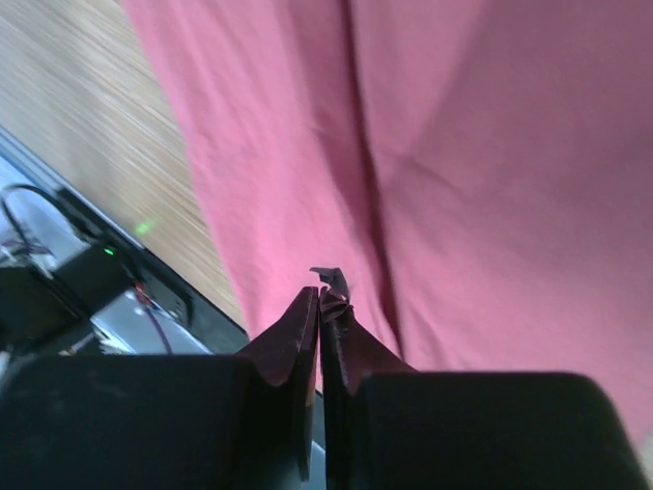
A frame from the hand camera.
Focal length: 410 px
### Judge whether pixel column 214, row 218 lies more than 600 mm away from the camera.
no

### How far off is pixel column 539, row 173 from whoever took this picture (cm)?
I'd estimate 12.6 cm.

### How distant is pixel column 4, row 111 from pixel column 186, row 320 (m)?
About 0.274 m, straight-line.

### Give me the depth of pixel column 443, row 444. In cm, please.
It's about 3.0 cm away.

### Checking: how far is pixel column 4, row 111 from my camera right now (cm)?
I'd estimate 39.9 cm.

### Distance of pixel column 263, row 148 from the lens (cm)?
Depth: 19.8 cm.

